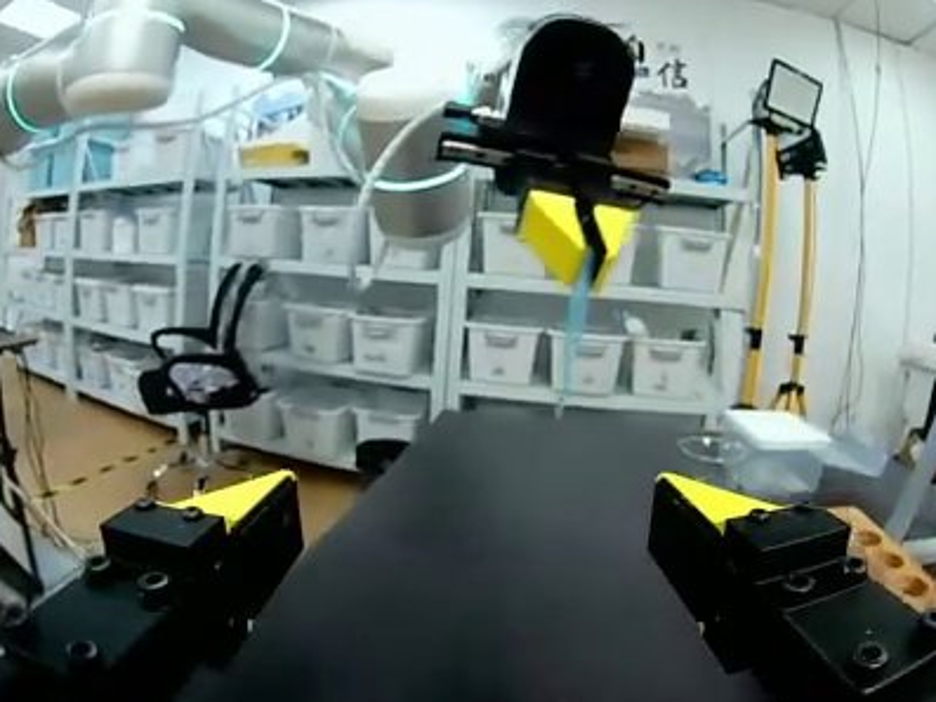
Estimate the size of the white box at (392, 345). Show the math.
Actual size ≈ 28.4 cm
Endpoints: (354, 345), (425, 345)
Size in pixels = 425 - 354 = 71 px
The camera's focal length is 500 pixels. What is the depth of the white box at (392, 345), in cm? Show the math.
Depth = focal length * actual size / size in pixels = 500 * 28.4 / 71 = 200.0 cm
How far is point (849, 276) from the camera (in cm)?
204.2
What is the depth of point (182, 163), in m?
2.138
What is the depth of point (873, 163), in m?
2.007
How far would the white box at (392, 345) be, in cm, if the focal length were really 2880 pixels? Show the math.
Depth = focal length * actual size / size in pixels = 2880 * 28.4 / 71 = 1152.0 cm
